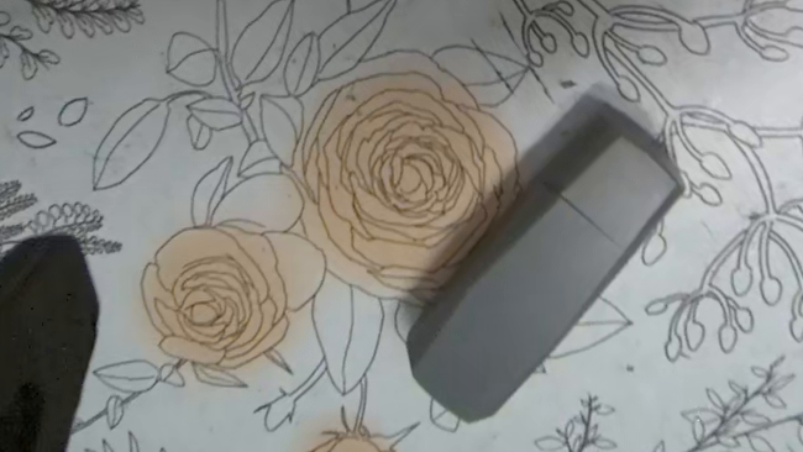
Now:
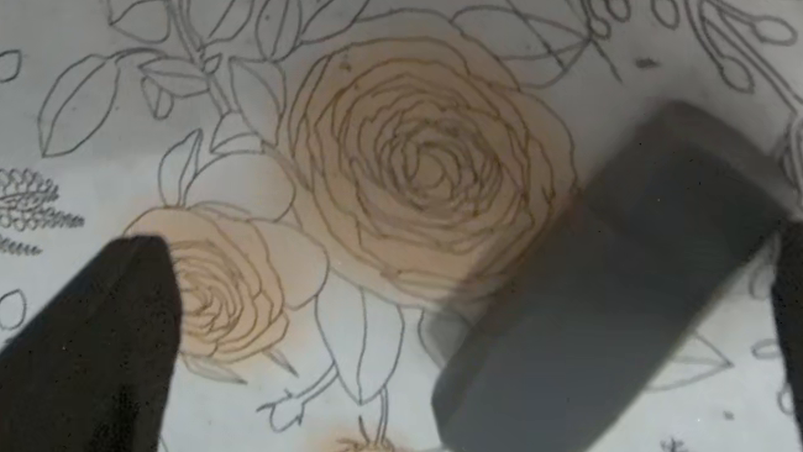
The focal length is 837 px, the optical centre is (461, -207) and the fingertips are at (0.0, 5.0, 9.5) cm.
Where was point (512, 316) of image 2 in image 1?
[472, 284]
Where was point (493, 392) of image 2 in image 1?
[457, 348]
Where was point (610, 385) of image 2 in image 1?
[544, 334]
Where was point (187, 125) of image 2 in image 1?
[220, 154]
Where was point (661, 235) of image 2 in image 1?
[586, 210]
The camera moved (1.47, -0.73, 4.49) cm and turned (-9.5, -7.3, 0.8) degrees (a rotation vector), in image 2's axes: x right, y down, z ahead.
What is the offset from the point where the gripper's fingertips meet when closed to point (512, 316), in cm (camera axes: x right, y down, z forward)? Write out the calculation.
Same point in image 1: (472, 284)
Lens distortion: small
With the camera's turn undone = (472, 284) rotated by (9.5, 7.3, -0.8) degrees = (580, 115)
Parallax in y = 115 − 316 = -201 px
Pixels from centre = 115 − (-207) = 322 px
Depth = (focal length × move down − pixels from centre × move ahead) ÷ parallax = (837 × (-0.73) − 322 × 4.49) ÷ (-201) = (-611.01 − 1445.78) ÷ (-201) = -2056.79 ÷ (-201) = 10.2 cm
Right of the camera ≈ 0.6 cm
Down from the camera ≈ 6.0 cm
Offset = (right, down, depth) − fingertips = (0.6, 6.0, 10.2) − (0.0, 5.0, 9.5) = (0.6, 1.0, 0.7) cm
Between the fingers? maybe
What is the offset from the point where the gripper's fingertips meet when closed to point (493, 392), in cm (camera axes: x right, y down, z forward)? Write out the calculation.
Same point in image 1: (457, 348)
Lens distortion: small
With the camera's turn undone = (457, 348) rotated by (9.5, 7.3, -0.8) degrees = (566, 169)
Parallax in y = 169 − 392 = -223 px
Pixels from centre = 169 − (-207) = 376 px
Depth = (focal length × move down − pixels from centre × move ahead) ÷ parallax = (837 × (-0.73) − 376 × 4.49) ÷ (-223) = (-611.01 − 1688.24) ÷ (-223) = -2299.25 ÷ (-223) = 10.3 cm
Right of the camera ≈ 0.4 cm
Down from the camera ≈ 6.9 cm
Offset = (right, down, depth) − fingertips = (0.4, 6.9, 10.3) − (0.0, 5.0, 9.5) = (0.4, 1.9, 0.8) cm
Between the fingers? no
